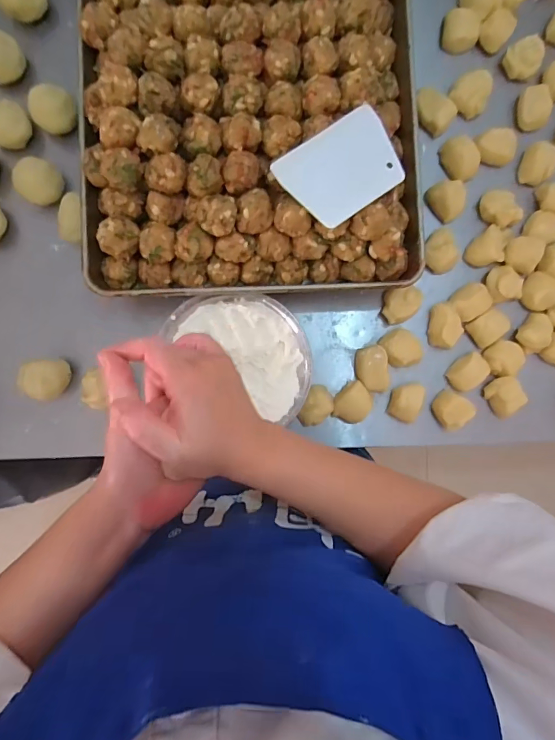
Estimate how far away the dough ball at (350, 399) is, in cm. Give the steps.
Endpoints: (353, 380), (353, 424)
Actual span: about 5.7 cm
Apparent span = 424 - 380 = 44 px
Focal length: about 430 px
Depth = focal length * actual span / apparent span = 430 * 5.7 / 44 = 55.7 cm
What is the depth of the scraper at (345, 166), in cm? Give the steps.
Endpoints: (282, 187), (382, 122)
Actual span: about 13.1 cm
Apparent span = sqrt((382 - 282)^2 + (187 - 122)^2) = 119 px
Depth = focal length * actual span / apparent span = 430 * 13.1 / 119 = 47.3 cm
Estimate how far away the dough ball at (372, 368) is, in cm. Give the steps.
Endpoints: (374, 344), (374, 393)
Actual span: about 6.5 cm
Apparent span = 393 - 344 = 49 px
Depth = focal length * actual span / apparent span = 430 * 6.5 / 49 = 57.0 cm
